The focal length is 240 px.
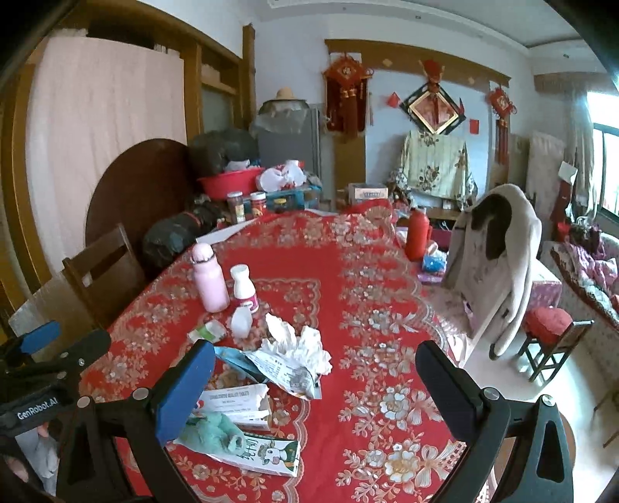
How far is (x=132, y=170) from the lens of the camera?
3.188 feet

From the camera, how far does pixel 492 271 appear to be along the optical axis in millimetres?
695

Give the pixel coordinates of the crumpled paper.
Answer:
[298, 354]

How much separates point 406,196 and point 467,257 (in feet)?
5.996

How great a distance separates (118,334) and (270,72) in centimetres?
311.1

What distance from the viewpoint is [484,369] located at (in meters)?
1.082

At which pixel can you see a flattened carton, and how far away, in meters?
(263,455), 0.226 meters

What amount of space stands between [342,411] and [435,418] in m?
0.148

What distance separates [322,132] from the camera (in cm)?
242.1

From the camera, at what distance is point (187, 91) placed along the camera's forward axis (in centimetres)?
131.7

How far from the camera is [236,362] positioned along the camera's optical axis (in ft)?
1.087

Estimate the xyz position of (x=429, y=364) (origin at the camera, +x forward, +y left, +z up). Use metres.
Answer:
(0.093, -0.053, -0.040)

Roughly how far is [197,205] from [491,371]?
2.063m

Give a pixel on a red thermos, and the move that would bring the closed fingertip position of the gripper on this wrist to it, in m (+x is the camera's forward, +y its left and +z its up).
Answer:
(418, 234), offset (1.125, -0.610, 0.267)

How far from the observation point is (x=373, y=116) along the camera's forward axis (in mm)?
2264

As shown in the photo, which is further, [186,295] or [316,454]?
[186,295]

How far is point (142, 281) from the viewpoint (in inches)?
37.59

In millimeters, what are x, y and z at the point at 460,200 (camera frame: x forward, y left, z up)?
(2465, -1877, 934)

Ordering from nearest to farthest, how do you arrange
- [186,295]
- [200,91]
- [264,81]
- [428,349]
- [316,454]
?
[428,349], [316,454], [186,295], [200,91], [264,81]

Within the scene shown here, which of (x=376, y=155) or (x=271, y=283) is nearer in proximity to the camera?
(x=271, y=283)
